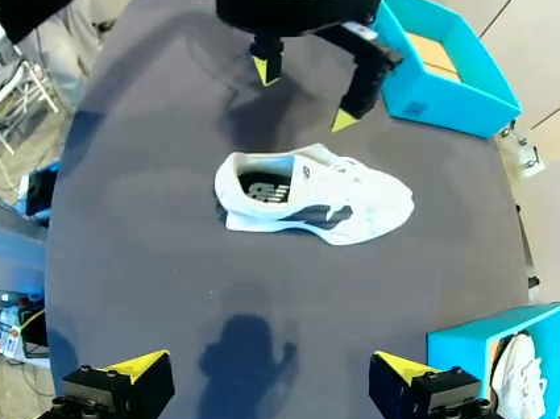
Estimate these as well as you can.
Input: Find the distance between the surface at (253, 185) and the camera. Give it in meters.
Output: approx. 0.379 m
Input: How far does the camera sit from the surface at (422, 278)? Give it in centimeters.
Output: approx. 40.7 cm
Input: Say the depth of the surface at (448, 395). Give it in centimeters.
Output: approx. 5.8 cm
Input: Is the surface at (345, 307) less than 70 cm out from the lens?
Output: yep
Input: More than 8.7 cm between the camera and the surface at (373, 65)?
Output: yep
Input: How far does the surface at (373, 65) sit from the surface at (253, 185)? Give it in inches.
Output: approx. 9.6 in
